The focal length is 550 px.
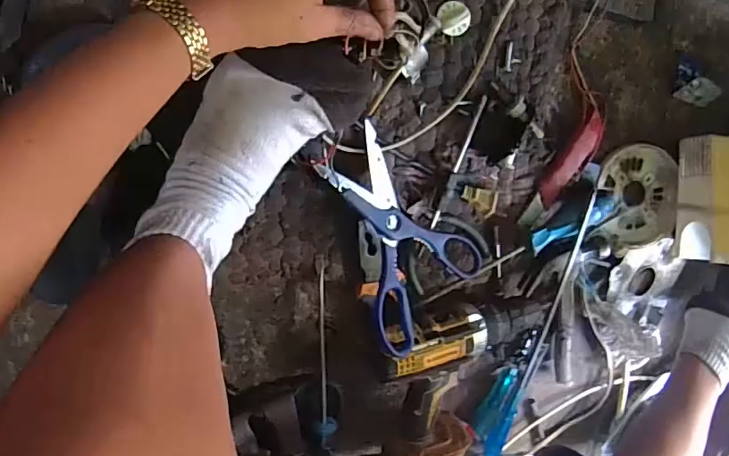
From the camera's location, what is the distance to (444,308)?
571 millimetres

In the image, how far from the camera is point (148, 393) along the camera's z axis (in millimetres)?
175

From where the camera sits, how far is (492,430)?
2.178 feet

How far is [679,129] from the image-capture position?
56.7 centimetres

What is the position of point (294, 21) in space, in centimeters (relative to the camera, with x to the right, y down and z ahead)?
(-3.7, -12.0, 30.3)

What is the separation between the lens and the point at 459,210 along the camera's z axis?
54.4 cm

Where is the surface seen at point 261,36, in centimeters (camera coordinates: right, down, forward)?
(-5.6, -11.0, 29.9)

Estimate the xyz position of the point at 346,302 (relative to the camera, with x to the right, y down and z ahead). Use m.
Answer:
(-0.019, 0.078, 0.574)

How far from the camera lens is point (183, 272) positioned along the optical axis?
0.978 ft

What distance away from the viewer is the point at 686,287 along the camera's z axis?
677 millimetres

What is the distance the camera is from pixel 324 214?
0.506 m

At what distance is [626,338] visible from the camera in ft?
2.121
